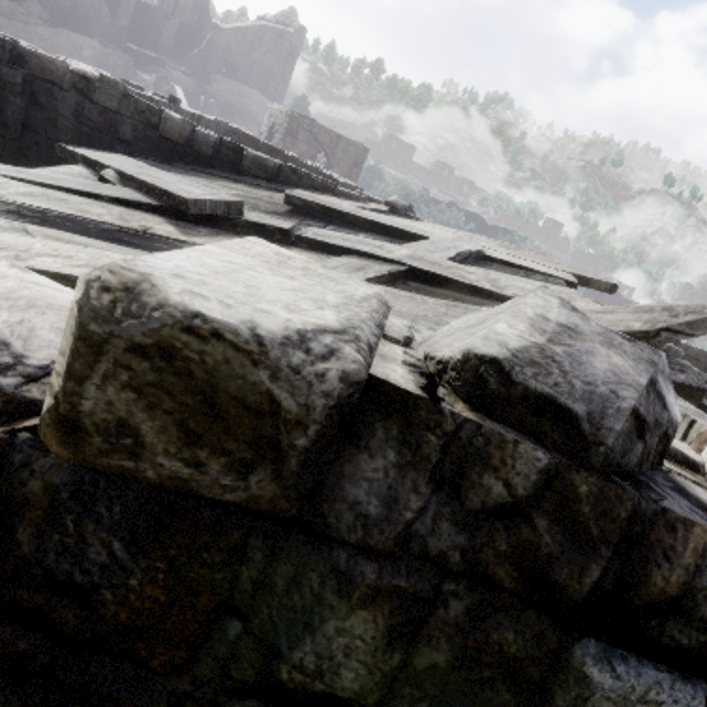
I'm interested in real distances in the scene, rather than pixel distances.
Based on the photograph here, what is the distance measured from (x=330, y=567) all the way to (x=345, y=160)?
148 ft

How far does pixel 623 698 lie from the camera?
1160mm

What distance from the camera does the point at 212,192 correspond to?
25.0 ft

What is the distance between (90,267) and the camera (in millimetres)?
4772

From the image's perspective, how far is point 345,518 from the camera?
3.80 ft

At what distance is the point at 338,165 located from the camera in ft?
145

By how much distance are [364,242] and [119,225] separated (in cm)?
257

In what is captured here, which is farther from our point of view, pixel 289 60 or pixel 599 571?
pixel 289 60

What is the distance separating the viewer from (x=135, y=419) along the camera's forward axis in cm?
106

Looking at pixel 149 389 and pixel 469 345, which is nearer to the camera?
pixel 149 389

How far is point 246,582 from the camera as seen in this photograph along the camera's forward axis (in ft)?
3.99

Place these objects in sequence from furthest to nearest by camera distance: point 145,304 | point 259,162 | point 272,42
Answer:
point 272,42 → point 259,162 → point 145,304

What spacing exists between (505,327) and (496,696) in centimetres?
80

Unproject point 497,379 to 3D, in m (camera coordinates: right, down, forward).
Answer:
(0.28, 0.05, 1.13)

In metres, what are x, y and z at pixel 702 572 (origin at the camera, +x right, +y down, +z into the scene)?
(0.72, 0.45, 1.12)

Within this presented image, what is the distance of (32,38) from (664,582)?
7666 centimetres

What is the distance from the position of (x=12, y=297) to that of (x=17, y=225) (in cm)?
507

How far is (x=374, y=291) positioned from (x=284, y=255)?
9.5 inches

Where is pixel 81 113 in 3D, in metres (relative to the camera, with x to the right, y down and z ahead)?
(-4.32, -3.88, 10.97)

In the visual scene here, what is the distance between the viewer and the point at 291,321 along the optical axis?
105 centimetres

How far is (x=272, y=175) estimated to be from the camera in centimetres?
1074

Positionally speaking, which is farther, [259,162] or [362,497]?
[259,162]

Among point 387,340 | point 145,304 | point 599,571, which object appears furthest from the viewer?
point 387,340
